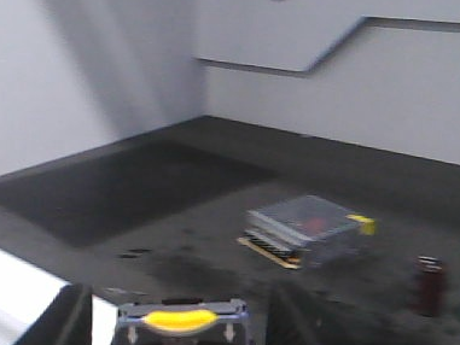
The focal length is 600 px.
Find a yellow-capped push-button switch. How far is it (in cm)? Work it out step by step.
Position in the image: (182, 321)
Endpoints: (145, 322), (216, 319)
Apparent size = √((216 − 145)² + (322 − 319)²) = 71 px
Real size ≈ 1.5 cm
Depth = focal length × real size ÷ apparent size = 600 × 1.5 ÷ 71 = 12.7 cm
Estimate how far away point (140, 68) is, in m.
1.168
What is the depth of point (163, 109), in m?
1.248
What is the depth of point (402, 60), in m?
1.062
